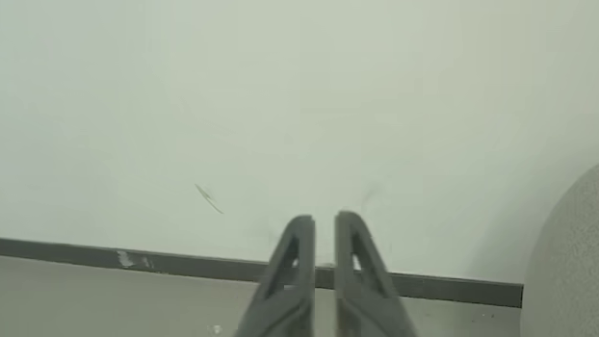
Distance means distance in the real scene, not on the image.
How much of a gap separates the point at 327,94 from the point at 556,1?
26.0 cm

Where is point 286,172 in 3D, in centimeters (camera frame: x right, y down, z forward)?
(-1.6, 0.6, 67.5)

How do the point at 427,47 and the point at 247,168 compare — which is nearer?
the point at 427,47

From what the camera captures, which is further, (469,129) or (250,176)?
(250,176)

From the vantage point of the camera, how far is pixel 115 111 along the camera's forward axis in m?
0.701

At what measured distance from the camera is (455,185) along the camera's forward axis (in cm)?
61.2

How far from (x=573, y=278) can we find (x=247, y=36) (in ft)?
1.420

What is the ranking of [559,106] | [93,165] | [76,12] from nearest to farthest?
[559,106], [76,12], [93,165]

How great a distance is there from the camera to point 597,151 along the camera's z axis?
539 mm

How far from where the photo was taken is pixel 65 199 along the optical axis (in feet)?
2.748

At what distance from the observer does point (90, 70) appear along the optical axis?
2.219 ft

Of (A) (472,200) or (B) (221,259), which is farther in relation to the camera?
(B) (221,259)

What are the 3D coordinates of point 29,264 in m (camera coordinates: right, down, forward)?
(-0.541, 0.192, 0.931)

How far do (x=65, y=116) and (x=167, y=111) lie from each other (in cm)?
18.3

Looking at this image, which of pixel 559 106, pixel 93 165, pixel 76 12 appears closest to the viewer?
pixel 559 106

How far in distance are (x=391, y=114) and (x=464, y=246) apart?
0.740 ft

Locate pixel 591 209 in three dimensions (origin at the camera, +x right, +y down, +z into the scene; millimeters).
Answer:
(245, 34, 389)

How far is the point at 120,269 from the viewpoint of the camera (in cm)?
88.7

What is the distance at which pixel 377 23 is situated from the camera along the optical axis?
53.6 cm

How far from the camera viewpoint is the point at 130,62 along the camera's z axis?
0.652 metres

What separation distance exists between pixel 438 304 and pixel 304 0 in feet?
1.589

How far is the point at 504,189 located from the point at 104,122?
1.884 feet

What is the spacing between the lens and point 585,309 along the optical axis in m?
0.336
